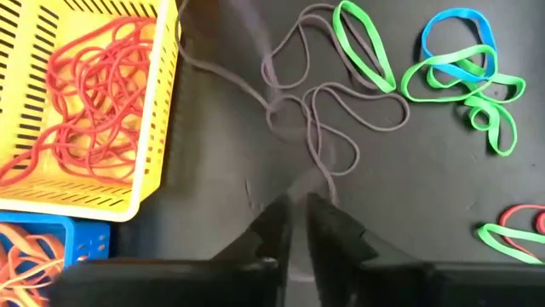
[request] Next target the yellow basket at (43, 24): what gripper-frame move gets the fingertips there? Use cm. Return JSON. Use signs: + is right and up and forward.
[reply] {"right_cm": -17.5, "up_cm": 7.7, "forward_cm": 11.7}
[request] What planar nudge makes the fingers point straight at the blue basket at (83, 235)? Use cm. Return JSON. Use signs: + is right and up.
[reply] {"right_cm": -12.0, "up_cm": -4.1}
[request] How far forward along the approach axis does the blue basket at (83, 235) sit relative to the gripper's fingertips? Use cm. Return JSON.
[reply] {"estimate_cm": 3.5}
